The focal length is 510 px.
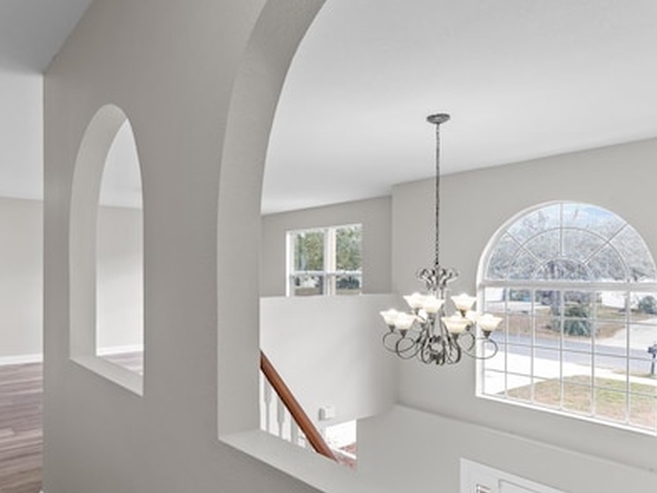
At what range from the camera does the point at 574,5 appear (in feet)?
7.12

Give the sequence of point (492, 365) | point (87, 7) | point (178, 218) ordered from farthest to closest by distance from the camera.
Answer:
point (492, 365)
point (87, 7)
point (178, 218)

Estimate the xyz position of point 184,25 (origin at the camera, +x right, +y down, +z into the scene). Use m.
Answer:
(-0.40, -0.61, 1.44)

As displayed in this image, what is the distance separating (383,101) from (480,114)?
2.39 ft

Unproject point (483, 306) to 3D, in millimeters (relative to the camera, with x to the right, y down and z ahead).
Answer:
(1587, 636, 5349)

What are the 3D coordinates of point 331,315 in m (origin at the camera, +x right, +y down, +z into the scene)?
(0.02, 0.73, 5.33)

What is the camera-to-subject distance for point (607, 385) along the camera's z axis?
455 cm

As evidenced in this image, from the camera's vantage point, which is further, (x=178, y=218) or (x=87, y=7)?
(x=87, y=7)

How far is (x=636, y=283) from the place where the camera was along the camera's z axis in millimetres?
4382

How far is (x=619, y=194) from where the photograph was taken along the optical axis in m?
4.34

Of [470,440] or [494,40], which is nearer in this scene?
[494,40]

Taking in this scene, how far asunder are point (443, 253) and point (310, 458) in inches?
185

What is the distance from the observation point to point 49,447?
2.56m

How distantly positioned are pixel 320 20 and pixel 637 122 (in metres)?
2.64

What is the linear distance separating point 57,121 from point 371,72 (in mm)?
1645

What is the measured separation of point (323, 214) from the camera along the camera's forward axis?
7.65 meters

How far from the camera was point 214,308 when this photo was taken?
1229 mm

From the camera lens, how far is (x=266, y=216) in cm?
857

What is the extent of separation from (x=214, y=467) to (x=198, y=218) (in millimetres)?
633

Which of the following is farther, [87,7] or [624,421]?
[624,421]

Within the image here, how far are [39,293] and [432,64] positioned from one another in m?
6.73

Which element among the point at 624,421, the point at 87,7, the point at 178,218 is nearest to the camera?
the point at 178,218

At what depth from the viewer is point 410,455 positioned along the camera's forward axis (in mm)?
5606
